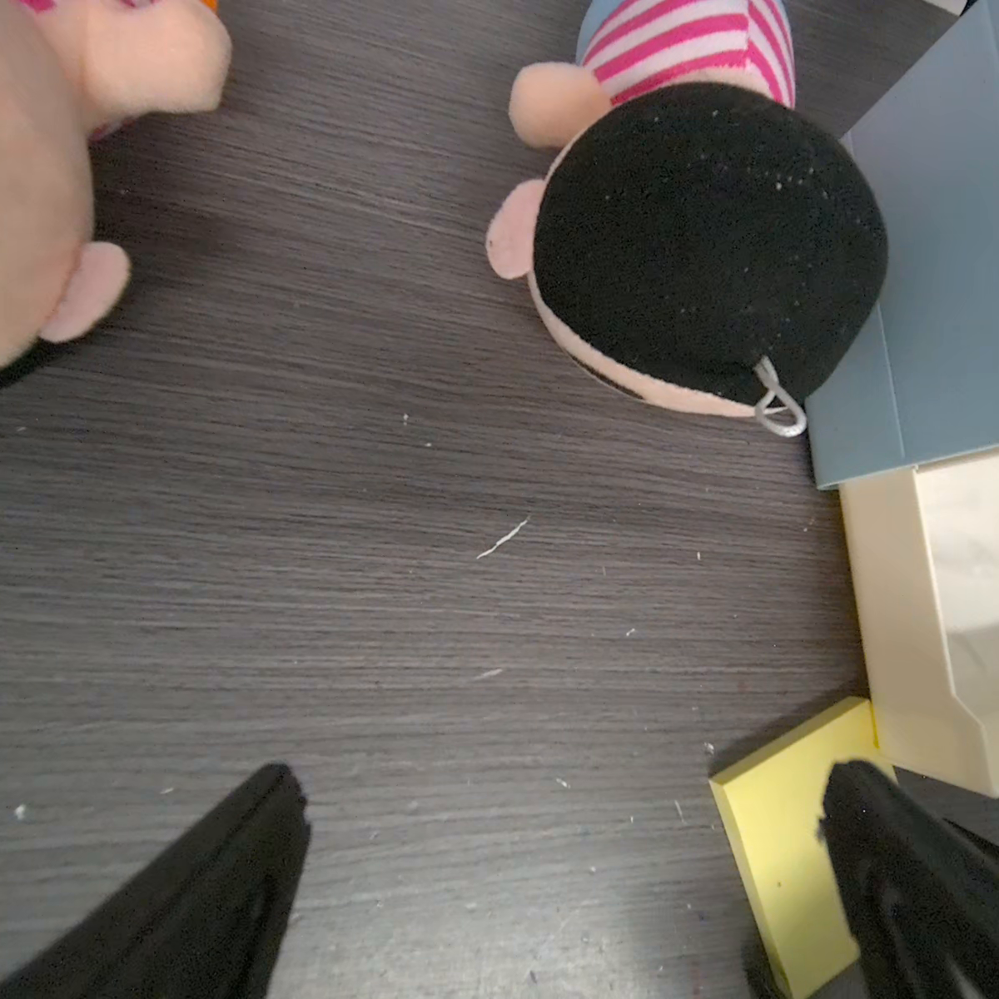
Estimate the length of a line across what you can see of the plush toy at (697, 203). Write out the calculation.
True span: about 10.2 cm
Edge pixels: (547, 177), (885, 236)
Span in pixels = sqrt((885 - 547)^2 + (236 - 177)^2) = 343 px
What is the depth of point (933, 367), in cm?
19.5
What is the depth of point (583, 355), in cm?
17.9
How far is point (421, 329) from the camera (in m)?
0.219
